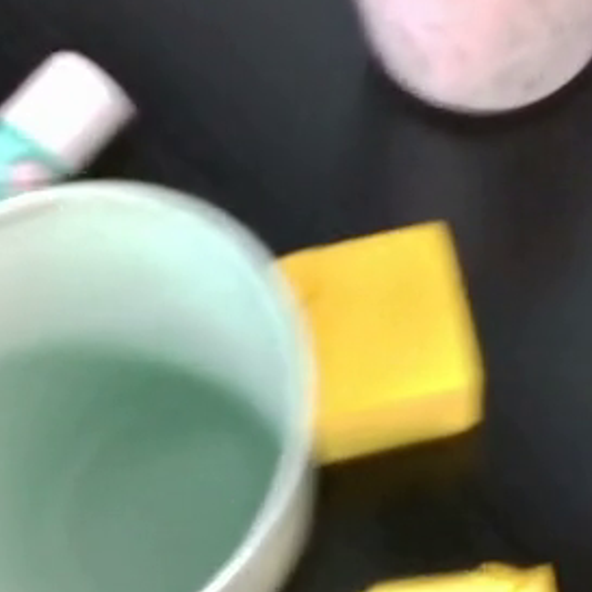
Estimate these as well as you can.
Can the hand, opened 2 centimetres, get around the yellow cube at <382, 298>? Yes or no?
No

